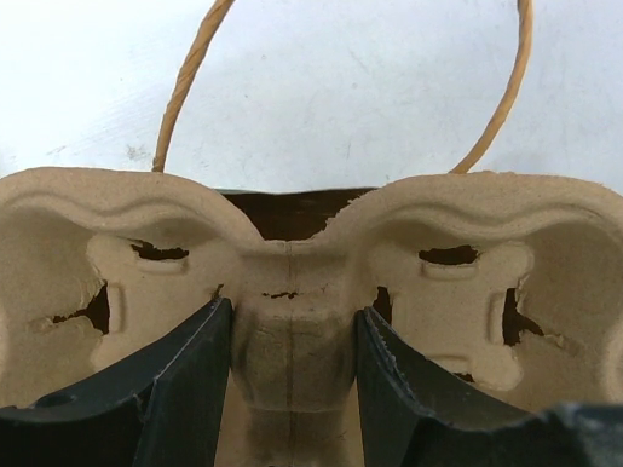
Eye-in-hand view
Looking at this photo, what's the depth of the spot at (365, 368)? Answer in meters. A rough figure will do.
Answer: 0.12 m
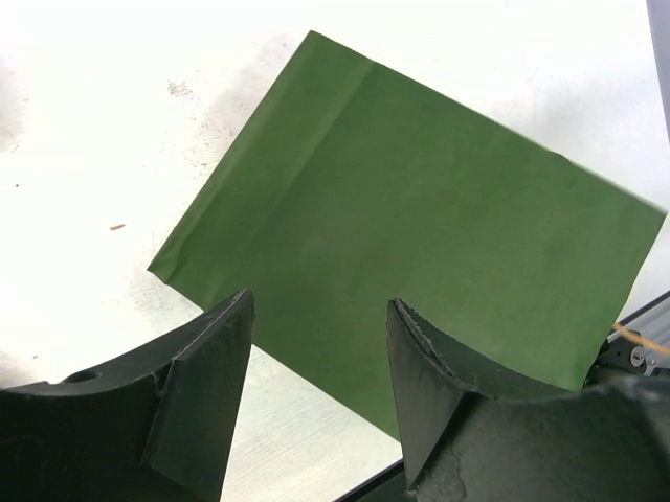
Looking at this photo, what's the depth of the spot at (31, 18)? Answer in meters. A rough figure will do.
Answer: 0.31 m
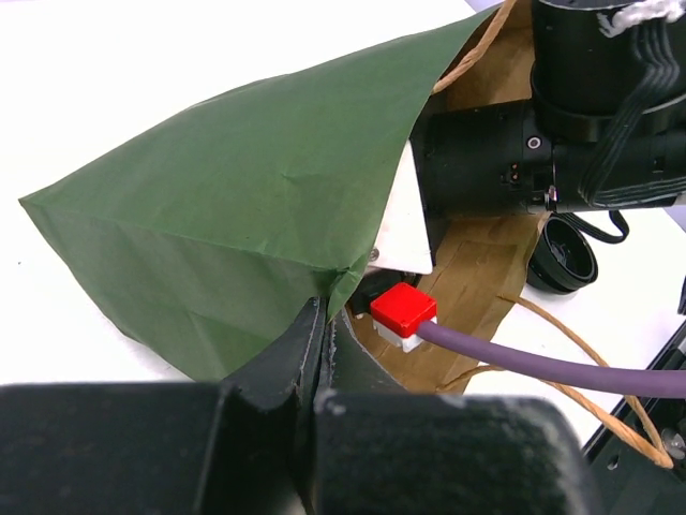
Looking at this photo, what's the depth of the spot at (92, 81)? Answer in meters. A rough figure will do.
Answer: 0.43 m
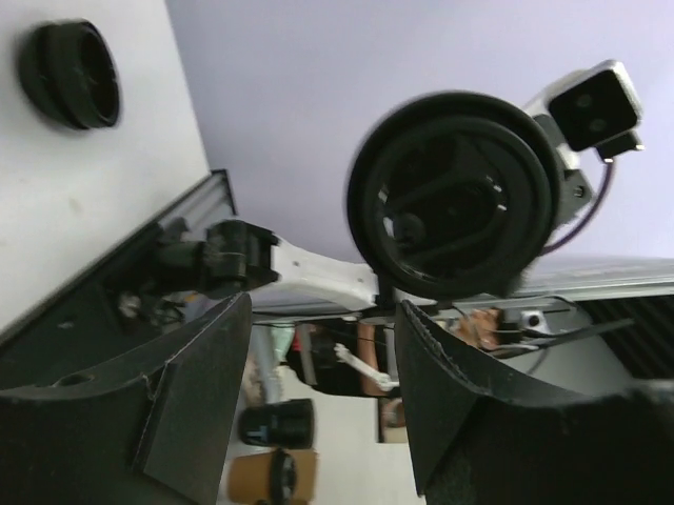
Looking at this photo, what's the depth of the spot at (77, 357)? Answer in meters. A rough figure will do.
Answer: 0.38 m
